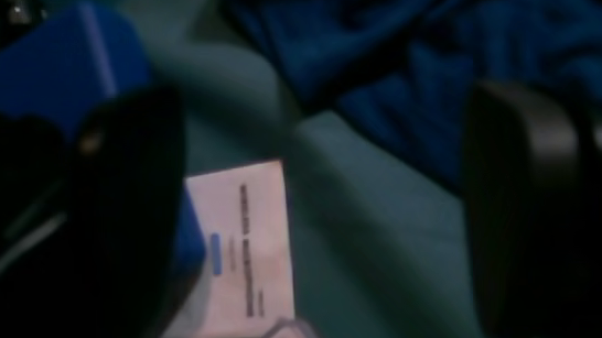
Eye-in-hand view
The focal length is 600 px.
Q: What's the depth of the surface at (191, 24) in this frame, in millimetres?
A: 286 millimetres
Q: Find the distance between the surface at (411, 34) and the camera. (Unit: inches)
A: 9.2 inches
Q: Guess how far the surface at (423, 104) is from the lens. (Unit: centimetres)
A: 22.6 centimetres
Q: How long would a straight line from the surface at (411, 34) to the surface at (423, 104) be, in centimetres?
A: 2.9 centimetres
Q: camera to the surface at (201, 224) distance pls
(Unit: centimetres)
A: 26.2 centimetres
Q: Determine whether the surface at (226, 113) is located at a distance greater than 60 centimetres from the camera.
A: nope
